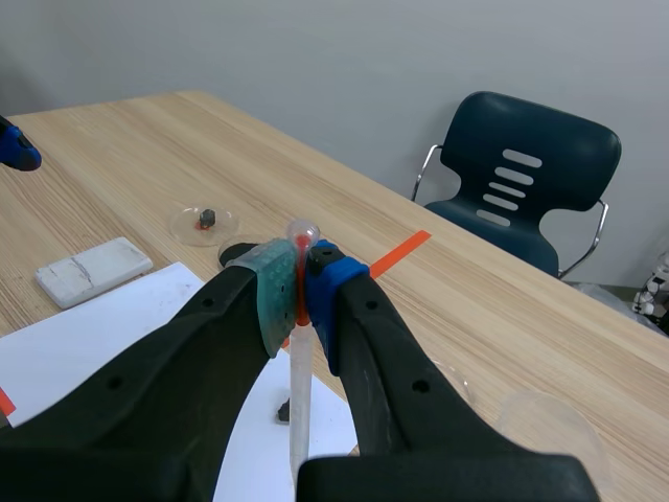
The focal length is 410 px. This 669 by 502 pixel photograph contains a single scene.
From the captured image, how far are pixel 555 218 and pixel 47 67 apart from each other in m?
1.605

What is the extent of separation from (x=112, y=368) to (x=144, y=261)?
1.456 ft

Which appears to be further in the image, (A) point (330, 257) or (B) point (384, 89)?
(B) point (384, 89)

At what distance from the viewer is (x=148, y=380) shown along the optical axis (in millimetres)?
63

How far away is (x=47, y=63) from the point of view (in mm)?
1105

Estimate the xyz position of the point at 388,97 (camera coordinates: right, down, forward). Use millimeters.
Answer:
(139, -446, 1207)

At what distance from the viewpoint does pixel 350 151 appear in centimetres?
132.5

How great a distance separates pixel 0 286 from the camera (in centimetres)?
41.7

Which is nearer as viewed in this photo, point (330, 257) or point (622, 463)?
point (330, 257)

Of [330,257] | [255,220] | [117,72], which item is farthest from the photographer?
[117,72]

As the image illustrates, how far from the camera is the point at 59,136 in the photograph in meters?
0.670

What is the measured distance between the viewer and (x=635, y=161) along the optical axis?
1.303 metres

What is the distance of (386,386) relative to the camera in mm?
67

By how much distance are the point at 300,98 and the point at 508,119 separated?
597mm

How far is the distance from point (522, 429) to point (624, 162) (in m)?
1.331

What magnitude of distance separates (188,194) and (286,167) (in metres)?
0.187

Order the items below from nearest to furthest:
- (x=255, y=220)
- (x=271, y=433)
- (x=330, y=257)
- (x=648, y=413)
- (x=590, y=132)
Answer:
(x=330, y=257), (x=271, y=433), (x=648, y=413), (x=255, y=220), (x=590, y=132)

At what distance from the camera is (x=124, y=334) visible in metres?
0.399

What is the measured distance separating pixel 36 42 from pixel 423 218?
3.729ft

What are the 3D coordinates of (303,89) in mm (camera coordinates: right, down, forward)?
(-110, -467, 1196)

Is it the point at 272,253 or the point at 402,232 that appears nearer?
the point at 272,253

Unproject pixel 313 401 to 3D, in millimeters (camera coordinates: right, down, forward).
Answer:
(-26, 142, 381)

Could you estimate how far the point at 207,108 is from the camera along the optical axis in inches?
34.21
